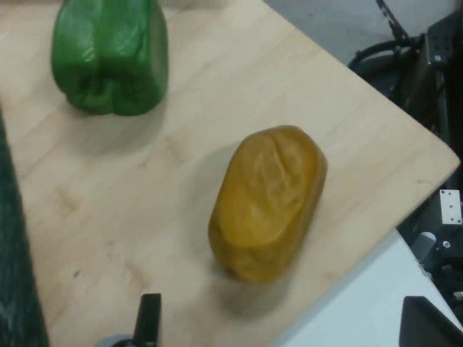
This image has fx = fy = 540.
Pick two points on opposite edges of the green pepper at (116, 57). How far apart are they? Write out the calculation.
Actual size ≈ 7.9 cm
Opposite edges: (51, 57), (168, 57)
Size in pixels = 168 − 51 = 117 px
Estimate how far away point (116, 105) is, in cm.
35.5
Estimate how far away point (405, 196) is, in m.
0.323
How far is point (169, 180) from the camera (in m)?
0.346
